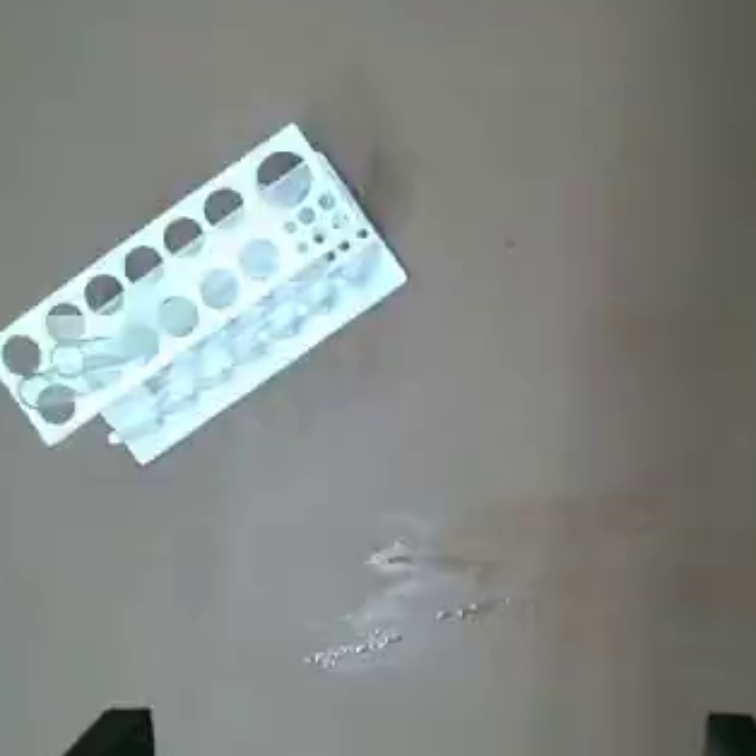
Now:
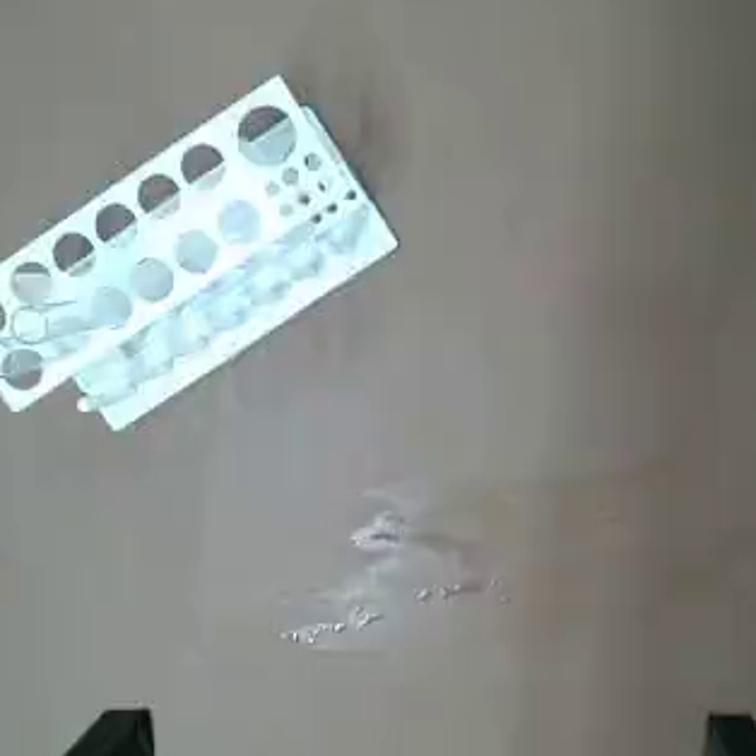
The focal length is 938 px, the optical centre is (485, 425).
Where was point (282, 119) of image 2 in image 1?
[298, 163]
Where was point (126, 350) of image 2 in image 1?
[150, 386]
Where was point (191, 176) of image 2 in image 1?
[213, 219]
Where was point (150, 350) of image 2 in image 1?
[174, 385]
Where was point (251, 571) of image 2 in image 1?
[274, 596]
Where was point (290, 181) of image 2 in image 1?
[305, 221]
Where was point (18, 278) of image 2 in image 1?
[52, 318]
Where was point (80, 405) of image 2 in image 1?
[110, 439]
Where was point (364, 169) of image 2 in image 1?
[374, 209]
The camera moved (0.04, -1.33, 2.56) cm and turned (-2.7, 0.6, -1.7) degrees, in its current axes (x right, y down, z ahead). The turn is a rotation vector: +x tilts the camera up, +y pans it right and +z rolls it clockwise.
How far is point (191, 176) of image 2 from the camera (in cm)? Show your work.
Match in image 1: (213, 219)
Lens distortion: small
With the camera's turn undone = (213, 219) rotated by (2.7, -0.6, 1.7) degrees = (206, 163)
Shift in x = 206 - 191 = 15 px
Pixels from centre = 206 - 485 = -279 px
Depth = (focal length × move right - pixels from centre × move ahead) / shift = (938 × 0.04 - (-279) × 2.56) / 15 = (37.52 - (-714.24)) / 15 = 751.76 / 15 = 50.1 cm
